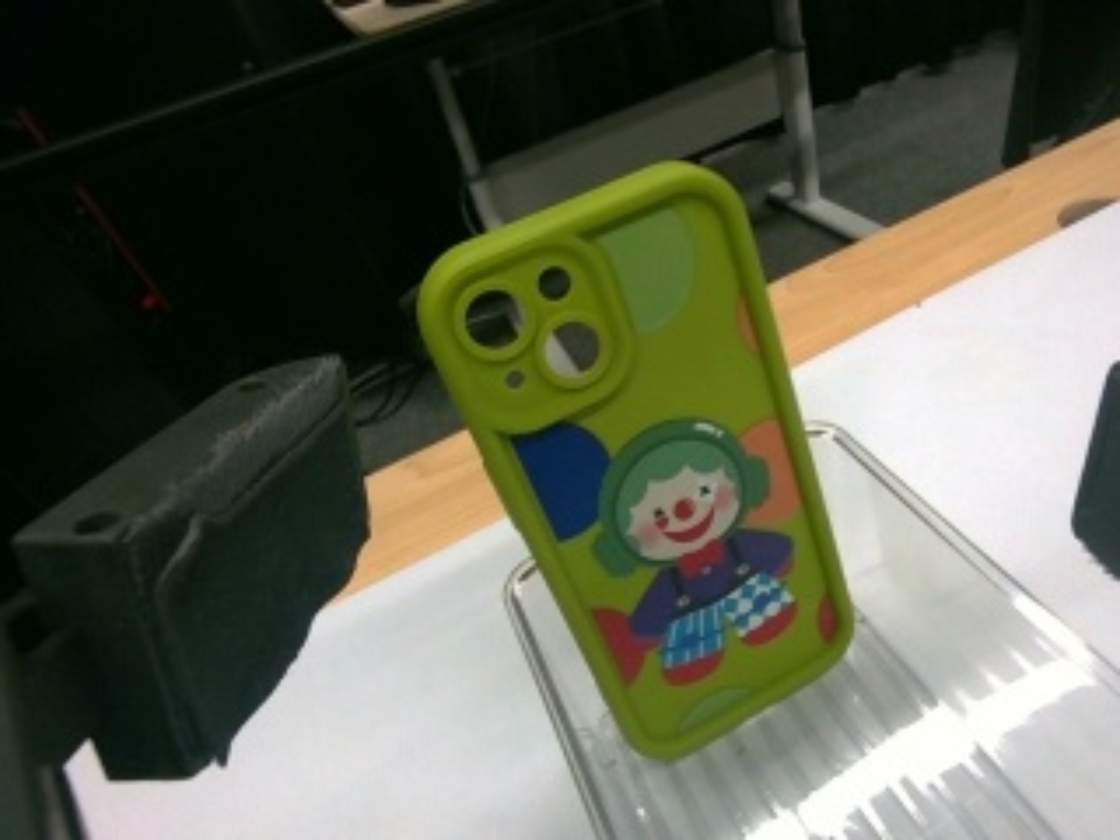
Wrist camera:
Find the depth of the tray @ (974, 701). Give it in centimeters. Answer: 21.6cm
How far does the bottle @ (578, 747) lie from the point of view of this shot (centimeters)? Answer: I can't answer that: there isn't a bottle in the photo.
